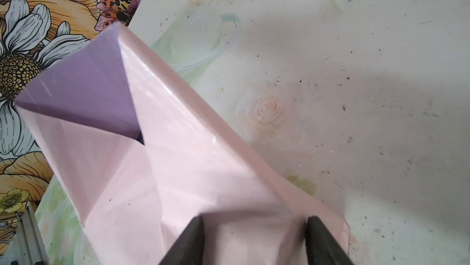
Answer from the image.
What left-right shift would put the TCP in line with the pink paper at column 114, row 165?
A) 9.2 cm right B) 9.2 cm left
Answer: B)
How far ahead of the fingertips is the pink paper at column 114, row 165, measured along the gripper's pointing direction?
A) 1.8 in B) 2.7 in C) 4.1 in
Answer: A)
